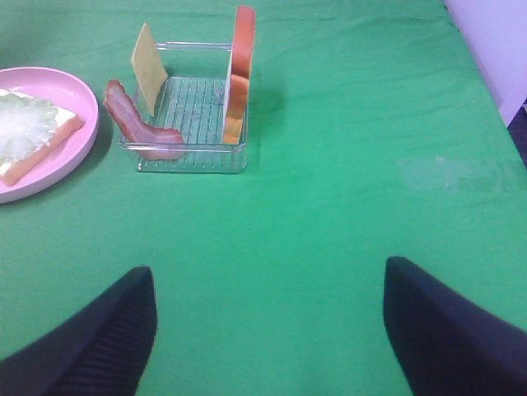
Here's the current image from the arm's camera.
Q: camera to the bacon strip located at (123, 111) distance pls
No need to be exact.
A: 433 millimeters.
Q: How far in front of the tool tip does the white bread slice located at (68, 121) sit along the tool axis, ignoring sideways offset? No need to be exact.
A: 379 millimeters.
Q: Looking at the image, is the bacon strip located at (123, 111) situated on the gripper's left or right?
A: Left.
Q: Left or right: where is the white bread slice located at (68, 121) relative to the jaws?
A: Left.
